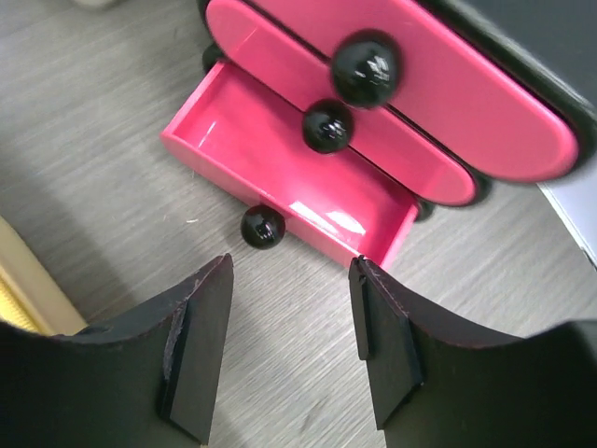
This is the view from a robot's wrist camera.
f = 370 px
Q: Turning the picture a quarter turn clockwise, is the small black ball at [366, 65] then below or above the black ball knob at [262, 224]?
A: below
Q: From the camera's view, to catch the black ball knob at [262, 224] before it topples sideways into the small black ball at [366, 65], put the support on its right or left side?
A: right
